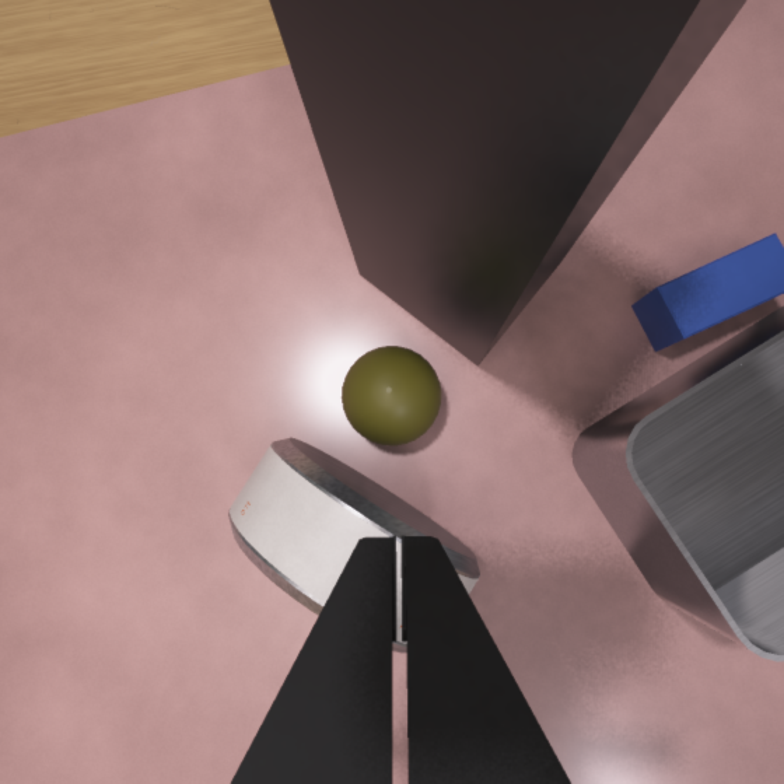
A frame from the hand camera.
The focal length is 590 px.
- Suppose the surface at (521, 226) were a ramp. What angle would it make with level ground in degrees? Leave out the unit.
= 90
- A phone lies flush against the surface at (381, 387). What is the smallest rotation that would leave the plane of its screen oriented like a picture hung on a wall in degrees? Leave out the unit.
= 81
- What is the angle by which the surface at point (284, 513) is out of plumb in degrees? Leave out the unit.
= 60
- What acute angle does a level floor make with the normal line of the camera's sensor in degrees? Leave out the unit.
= 83
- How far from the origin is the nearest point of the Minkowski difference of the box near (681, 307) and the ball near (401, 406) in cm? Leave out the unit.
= 9.0
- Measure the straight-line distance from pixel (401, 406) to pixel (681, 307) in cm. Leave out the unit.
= 11.3
